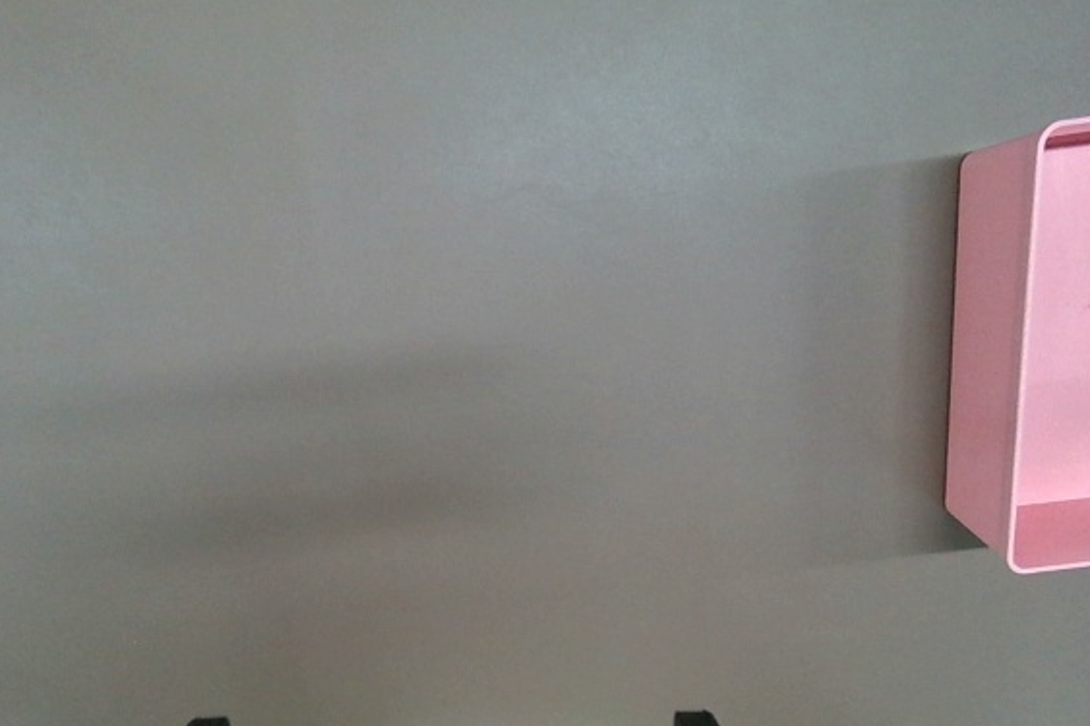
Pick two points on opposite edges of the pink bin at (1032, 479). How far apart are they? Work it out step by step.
Physical size ≈ 31.2 cm
Opposite edges: (1033, 136), (1033, 572)
Apparent size = 572 − 136 = 436 px
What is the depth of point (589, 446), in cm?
64.0
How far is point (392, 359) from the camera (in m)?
0.62
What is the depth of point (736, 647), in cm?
69.6
